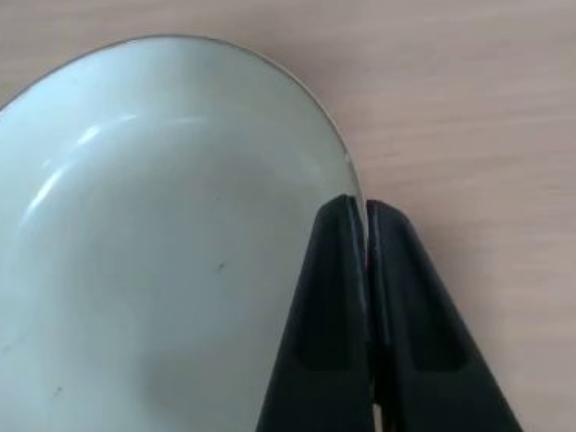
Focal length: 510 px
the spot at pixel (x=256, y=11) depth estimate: 26.5 centimetres
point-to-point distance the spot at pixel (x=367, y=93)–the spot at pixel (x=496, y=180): 6.9 centimetres
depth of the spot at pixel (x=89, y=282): 18.5 centimetres
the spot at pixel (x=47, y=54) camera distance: 29.2 centimetres
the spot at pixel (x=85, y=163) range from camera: 19.3 centimetres
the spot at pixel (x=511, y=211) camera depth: 18.2 centimetres
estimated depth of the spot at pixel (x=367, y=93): 22.3 centimetres
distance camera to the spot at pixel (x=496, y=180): 18.8 centimetres
